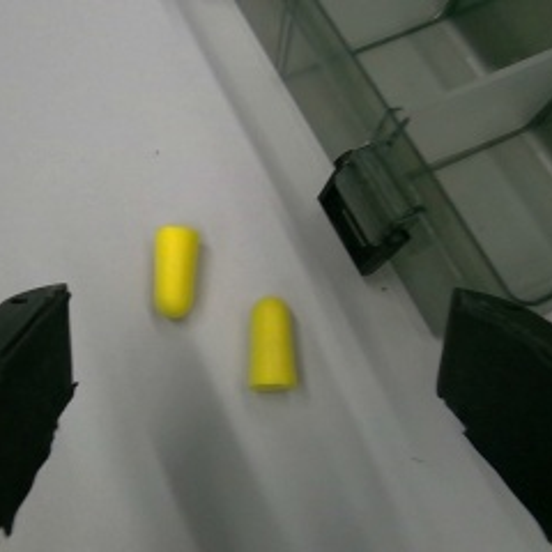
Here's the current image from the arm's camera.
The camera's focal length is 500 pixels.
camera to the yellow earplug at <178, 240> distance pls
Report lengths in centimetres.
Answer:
That's 13.6 centimetres.
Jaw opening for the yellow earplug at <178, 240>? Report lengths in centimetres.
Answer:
Something like 1.1 centimetres.
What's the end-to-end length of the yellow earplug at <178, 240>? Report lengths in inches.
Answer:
Best guess, 1.0 inches.
